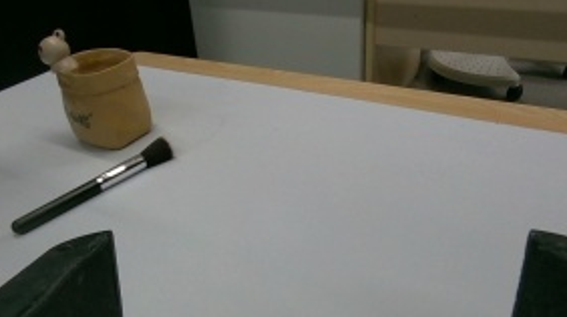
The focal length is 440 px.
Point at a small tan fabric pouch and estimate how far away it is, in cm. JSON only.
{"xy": [103, 99], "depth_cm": 39.6}
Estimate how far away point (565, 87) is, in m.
1.792
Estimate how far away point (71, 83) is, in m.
0.389
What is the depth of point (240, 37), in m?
1.678
